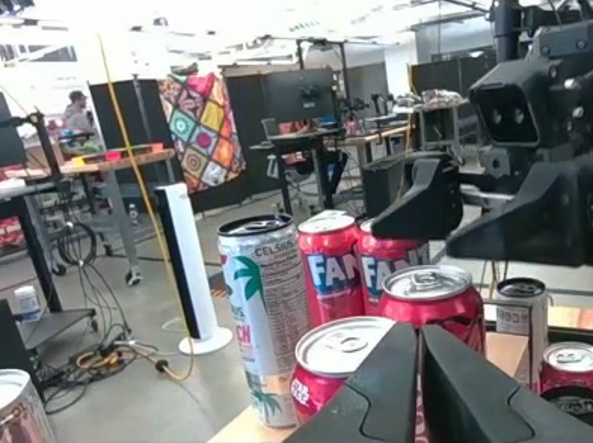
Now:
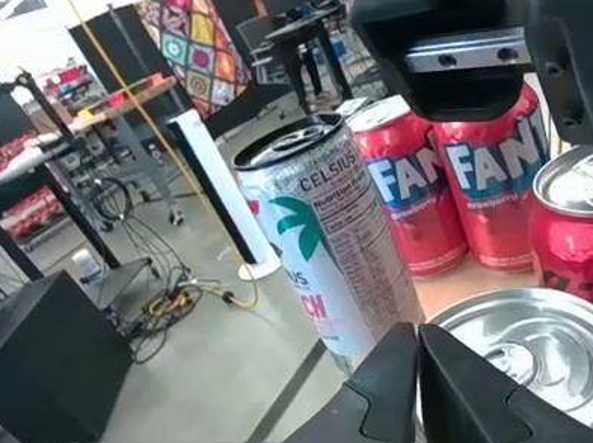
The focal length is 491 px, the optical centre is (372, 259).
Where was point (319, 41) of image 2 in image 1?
[315, 153]
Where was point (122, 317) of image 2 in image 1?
[46, 362]
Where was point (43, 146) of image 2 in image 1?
[28, 180]
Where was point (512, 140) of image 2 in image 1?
[403, 261]
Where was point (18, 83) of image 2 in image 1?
[28, 120]
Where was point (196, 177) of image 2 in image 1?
[167, 243]
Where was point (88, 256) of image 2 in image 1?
[31, 294]
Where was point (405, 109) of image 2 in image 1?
[345, 224]
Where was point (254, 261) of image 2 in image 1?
[198, 336]
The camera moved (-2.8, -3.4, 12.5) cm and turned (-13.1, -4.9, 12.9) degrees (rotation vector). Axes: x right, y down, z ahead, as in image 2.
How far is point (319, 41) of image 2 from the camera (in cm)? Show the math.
Match in image 1: (315, 153)
Lens distortion: small
Without the rotation = (315, 153) rotated by (13.1, 4.9, -12.9) degrees = (317, 42)
Shift in x = 317 − 319 = -2 px, too small to triangulate
Estimated depth ≈ 424.1 cm
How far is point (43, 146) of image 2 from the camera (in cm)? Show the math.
Match in image 1: (28, 180)
Lens distortion: small
Without the rotation = (28, 180) rotated by (13.1, 4.9, -12.9) degrees = (52, 143)
Shift in x = 52 − 43 = 9 px, too small to triangulate
Estimated depth ≈ 279.3 cm
